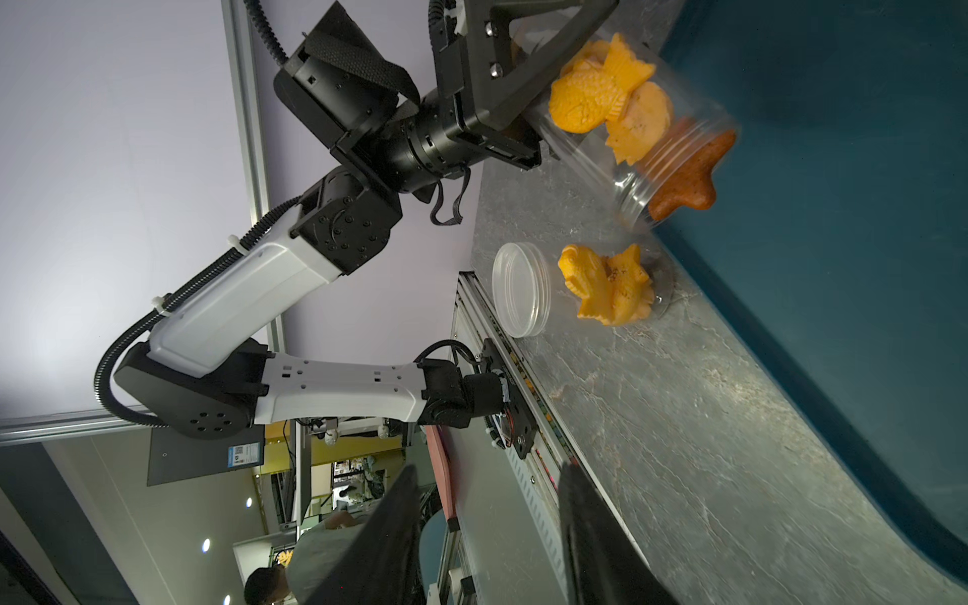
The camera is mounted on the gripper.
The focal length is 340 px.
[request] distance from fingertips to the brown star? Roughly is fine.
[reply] 15 cm
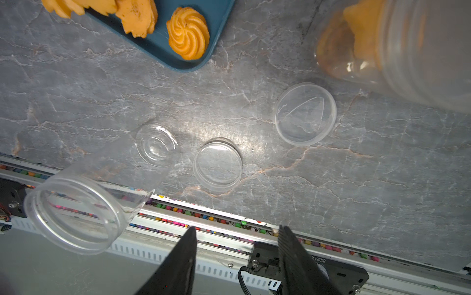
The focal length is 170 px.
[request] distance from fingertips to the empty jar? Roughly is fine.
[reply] 11 cm
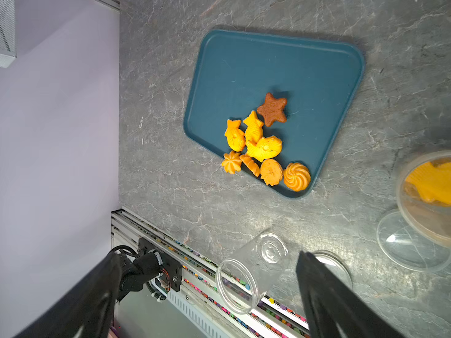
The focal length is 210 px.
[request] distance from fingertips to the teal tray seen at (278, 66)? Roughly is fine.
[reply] 32 cm
